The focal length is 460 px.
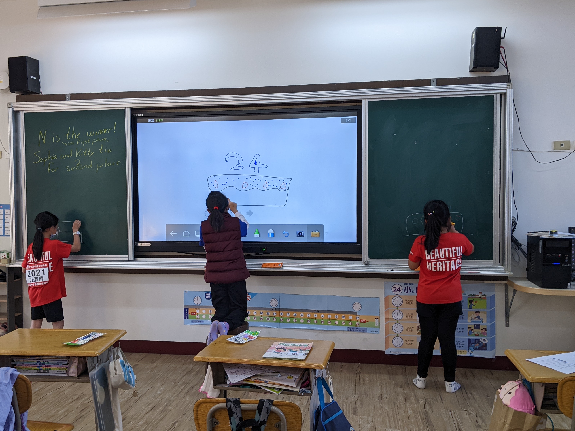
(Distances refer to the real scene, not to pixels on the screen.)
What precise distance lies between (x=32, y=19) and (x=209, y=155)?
2.29m

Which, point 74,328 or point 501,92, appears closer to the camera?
point 501,92

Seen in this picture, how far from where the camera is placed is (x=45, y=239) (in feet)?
12.6

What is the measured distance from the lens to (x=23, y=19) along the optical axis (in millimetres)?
4428

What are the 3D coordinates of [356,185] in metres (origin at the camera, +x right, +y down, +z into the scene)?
(0.59, -0.26, 4.00)

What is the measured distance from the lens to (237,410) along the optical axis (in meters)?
1.69

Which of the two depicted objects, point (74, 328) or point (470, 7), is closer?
point (470, 7)

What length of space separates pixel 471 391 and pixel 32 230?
4.13m

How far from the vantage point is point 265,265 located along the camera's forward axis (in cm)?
405

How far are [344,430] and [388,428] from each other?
120 cm

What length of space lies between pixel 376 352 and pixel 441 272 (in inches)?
43.4

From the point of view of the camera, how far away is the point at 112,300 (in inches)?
174

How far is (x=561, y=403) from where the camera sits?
193cm

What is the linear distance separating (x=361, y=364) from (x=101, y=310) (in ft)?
8.19

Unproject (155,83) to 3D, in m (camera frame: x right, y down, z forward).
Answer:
(-1.24, -1.23, 4.24)

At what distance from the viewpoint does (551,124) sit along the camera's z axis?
3823mm

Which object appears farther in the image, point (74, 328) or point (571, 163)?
point (74, 328)

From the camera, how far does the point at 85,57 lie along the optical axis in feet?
14.3

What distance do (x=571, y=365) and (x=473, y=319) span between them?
1.84 m

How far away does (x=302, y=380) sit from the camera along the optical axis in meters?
2.24

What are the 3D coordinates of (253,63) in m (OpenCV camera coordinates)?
(-0.30, -1.37, 4.12)
